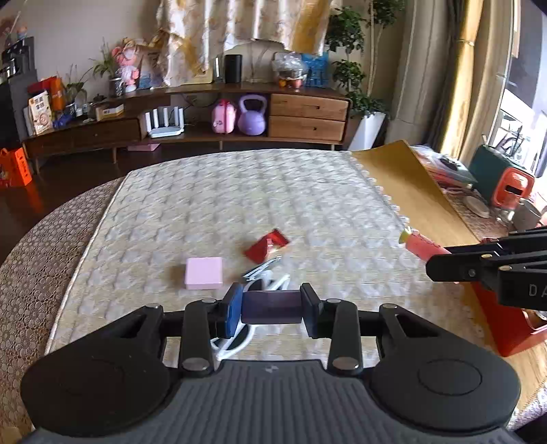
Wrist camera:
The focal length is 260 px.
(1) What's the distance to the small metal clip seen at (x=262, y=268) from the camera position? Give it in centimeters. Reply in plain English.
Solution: The z-distance from the camera to the small metal clip seen at (x=262, y=268) is 31.0 centimeters.
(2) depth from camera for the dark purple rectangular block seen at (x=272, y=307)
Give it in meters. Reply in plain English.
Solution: Seen from the camera, the dark purple rectangular block seen at (x=272, y=307) lies at a depth of 0.133 meters.
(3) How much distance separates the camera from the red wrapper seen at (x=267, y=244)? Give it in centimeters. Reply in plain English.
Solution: The z-distance from the camera to the red wrapper seen at (x=267, y=244) is 32.9 centimeters.
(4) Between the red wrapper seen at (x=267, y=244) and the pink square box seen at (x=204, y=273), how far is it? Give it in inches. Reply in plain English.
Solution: The pink square box seen at (x=204, y=273) and the red wrapper seen at (x=267, y=244) are 3.5 inches apart.
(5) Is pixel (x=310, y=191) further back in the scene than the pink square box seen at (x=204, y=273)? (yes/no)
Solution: yes
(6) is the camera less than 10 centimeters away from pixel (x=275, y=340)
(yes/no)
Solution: no
